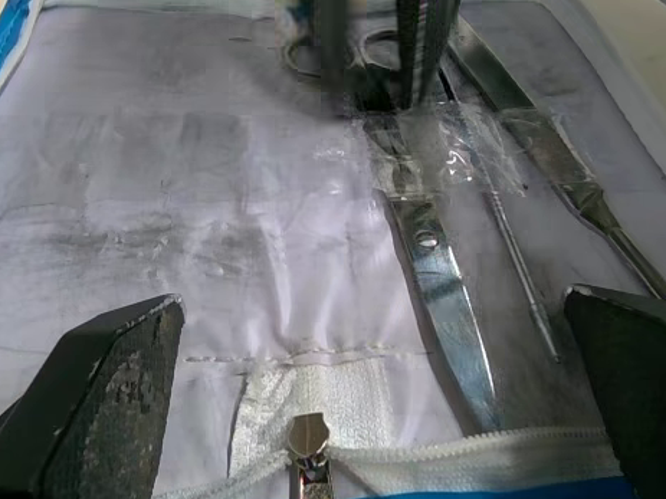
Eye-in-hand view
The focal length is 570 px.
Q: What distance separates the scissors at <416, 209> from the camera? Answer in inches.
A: I'd say 4.7 in.
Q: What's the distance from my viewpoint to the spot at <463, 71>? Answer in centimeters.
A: Looks like 15.1 cm.
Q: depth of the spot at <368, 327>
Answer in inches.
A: Approximately 4.0 in.
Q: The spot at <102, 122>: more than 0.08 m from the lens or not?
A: yes
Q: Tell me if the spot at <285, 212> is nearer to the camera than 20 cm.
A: yes
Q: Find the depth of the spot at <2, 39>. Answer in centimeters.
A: Its depth is about 16.2 cm.
